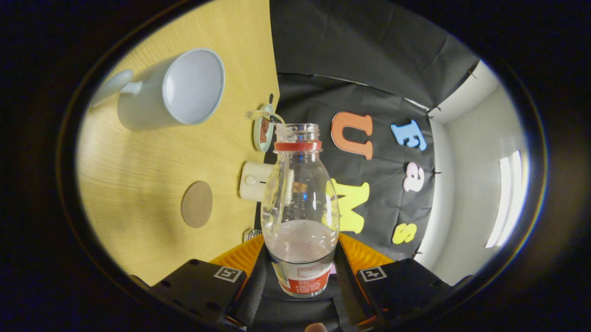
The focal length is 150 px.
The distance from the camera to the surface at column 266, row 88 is 20.8 inches.
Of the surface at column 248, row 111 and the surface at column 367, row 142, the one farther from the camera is the surface at column 367, row 142.
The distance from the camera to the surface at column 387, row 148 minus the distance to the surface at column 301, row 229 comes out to 32.3 inches.
